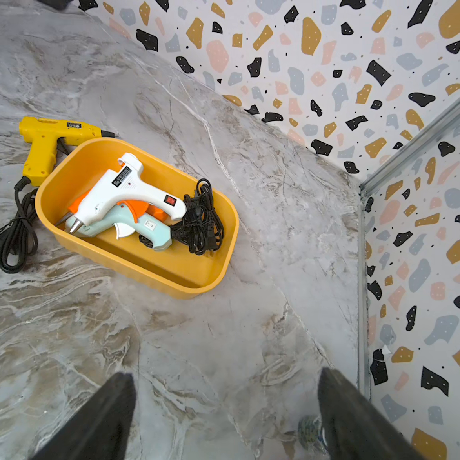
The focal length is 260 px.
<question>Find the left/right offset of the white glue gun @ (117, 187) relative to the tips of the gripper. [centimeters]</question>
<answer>14.1 centimetres left</answer>
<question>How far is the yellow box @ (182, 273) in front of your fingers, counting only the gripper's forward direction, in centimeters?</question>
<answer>26.3 centimetres</answer>
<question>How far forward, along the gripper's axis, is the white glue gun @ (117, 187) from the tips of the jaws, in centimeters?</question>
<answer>25.5 centimetres</answer>
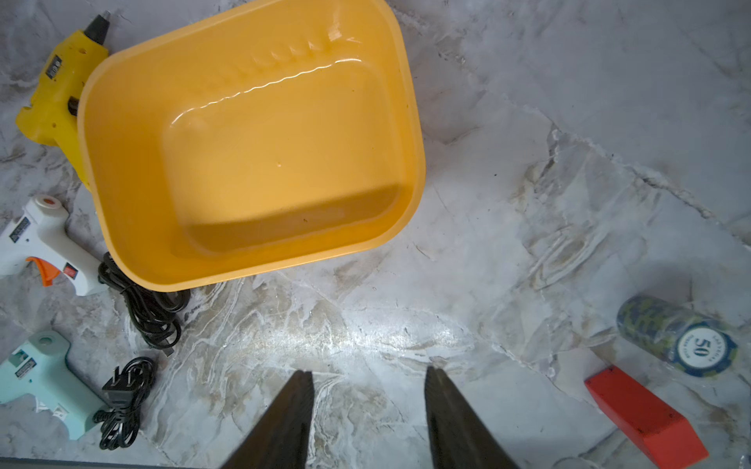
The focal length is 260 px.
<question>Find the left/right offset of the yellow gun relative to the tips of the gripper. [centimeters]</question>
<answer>28.3 centimetres left</answer>
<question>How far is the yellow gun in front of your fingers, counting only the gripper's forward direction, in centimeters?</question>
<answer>20.3 centimetres</answer>
